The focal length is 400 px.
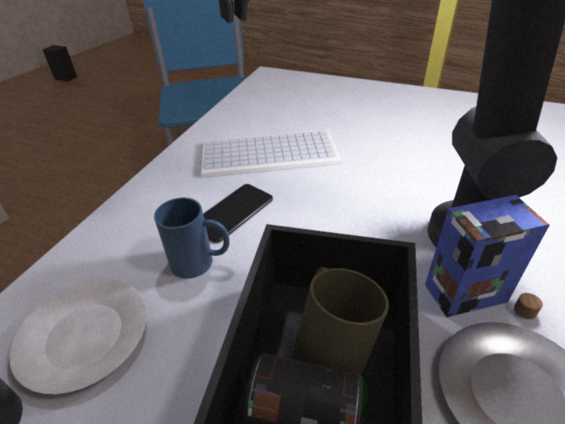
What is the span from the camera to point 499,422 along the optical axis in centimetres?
46.8

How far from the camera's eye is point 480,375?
0.510m

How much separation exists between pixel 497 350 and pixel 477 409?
0.093 meters

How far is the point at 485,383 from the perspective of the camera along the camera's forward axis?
50.2cm

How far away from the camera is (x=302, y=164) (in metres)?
0.864

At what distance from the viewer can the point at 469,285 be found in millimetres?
538

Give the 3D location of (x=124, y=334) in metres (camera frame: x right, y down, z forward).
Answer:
(-0.222, 0.172, 0.563)

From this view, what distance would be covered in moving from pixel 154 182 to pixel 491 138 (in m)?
0.631

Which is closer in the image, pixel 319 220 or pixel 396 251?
pixel 396 251

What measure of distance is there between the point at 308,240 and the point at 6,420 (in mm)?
420

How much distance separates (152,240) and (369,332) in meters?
0.452

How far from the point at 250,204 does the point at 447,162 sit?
0.437m

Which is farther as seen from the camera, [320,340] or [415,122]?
[415,122]

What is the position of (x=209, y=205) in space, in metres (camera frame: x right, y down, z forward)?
(-0.143, -0.013, 0.785)

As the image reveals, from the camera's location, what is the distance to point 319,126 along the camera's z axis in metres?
1.004

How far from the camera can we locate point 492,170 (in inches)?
21.26

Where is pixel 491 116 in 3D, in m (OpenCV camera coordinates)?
(0.269, -0.123, 0.522)

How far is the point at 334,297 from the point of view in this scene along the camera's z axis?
485 millimetres

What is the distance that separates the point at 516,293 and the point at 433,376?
202 mm

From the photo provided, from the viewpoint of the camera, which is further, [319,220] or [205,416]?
[319,220]

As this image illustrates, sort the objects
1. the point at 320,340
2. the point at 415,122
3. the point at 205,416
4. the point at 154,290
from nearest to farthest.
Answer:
the point at 205,416
the point at 320,340
the point at 154,290
the point at 415,122

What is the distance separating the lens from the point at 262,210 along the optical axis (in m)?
0.770

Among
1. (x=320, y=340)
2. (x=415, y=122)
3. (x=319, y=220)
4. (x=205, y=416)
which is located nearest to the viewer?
(x=205, y=416)
